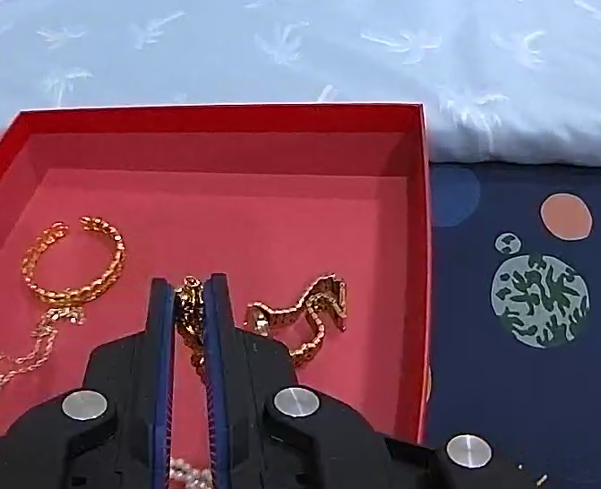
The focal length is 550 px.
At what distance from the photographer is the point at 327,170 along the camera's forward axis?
1.004 ft

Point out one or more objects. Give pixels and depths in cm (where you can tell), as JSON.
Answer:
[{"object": "small gold chain", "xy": [189, 308]}, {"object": "red tray", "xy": [422, 275], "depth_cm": 21.7}]

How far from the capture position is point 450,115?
11.25 inches

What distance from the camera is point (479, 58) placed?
312 millimetres

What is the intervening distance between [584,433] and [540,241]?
10.3 cm

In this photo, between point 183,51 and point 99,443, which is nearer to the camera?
point 99,443

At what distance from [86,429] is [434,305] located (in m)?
0.20

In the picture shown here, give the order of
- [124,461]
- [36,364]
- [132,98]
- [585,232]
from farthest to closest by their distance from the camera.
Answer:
[132,98] → [585,232] → [36,364] → [124,461]

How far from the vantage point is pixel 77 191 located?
32.2 centimetres

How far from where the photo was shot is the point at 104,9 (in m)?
0.40

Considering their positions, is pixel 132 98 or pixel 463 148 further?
pixel 132 98

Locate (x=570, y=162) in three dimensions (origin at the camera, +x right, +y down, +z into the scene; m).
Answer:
(0.155, -0.040, 0.287)

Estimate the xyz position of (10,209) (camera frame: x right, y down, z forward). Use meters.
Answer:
(-0.174, -0.018, 0.303)

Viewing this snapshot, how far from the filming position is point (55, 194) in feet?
1.05

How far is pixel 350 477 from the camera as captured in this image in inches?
2.70

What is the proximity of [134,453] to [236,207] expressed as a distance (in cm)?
23.5

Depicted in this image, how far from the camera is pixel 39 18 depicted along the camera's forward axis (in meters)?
0.41
